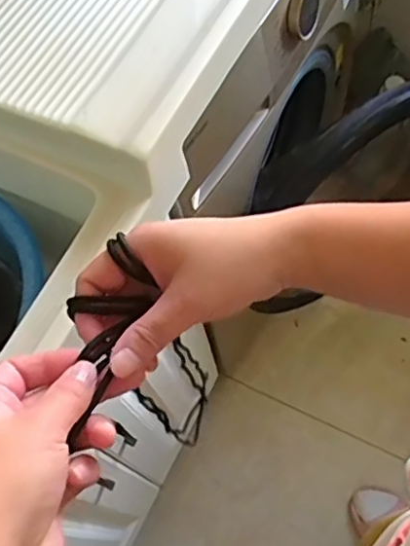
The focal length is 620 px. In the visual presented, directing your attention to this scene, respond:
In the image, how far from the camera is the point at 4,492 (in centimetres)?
24.3

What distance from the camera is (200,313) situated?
319mm

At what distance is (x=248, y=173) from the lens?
0.954 metres

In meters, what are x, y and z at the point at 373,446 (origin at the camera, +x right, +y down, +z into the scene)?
(0.365, 0.372, 1.323)

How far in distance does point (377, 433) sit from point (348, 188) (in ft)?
1.855

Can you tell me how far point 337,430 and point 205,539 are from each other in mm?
358

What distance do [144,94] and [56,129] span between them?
87 millimetres

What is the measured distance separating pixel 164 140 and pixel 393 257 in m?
0.291

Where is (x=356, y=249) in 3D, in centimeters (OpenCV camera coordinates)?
(8.2, -1.3, 32.7)

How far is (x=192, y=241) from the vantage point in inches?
12.79

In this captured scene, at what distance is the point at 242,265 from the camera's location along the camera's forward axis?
319 mm

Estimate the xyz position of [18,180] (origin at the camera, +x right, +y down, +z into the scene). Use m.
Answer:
(-0.200, -0.101, 0.685)

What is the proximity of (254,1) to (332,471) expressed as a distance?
1.009 metres

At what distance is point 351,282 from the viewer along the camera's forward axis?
1.113ft

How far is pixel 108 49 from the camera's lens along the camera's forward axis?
0.616m

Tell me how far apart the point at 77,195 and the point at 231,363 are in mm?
843

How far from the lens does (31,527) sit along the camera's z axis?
0.808 feet

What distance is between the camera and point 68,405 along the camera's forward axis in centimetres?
29.0
